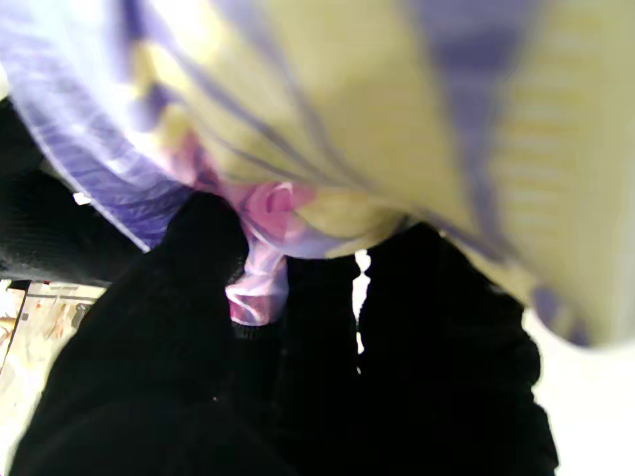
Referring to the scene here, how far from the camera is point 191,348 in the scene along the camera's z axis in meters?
0.06

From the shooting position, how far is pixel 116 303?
0.221 feet

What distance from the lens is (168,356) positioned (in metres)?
0.06

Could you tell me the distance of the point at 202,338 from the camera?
6.6 cm

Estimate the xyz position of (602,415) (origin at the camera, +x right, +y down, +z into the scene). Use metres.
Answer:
(0.304, 0.190, 0.374)

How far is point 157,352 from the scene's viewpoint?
0.06 metres

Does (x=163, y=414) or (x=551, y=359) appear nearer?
(x=163, y=414)

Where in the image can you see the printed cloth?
(325, 119)

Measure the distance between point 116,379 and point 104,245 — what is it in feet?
0.45

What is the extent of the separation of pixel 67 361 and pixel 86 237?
129 mm

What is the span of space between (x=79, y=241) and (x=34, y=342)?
97.21 inches

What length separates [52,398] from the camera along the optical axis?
5.6 centimetres

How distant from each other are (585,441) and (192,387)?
19.00 inches

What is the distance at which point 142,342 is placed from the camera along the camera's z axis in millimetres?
61

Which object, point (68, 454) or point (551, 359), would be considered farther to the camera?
point (551, 359)

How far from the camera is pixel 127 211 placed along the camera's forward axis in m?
0.11

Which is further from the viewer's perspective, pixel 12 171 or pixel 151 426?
pixel 12 171

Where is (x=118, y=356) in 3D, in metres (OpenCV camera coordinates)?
(-0.033, 0.020, 0.059)
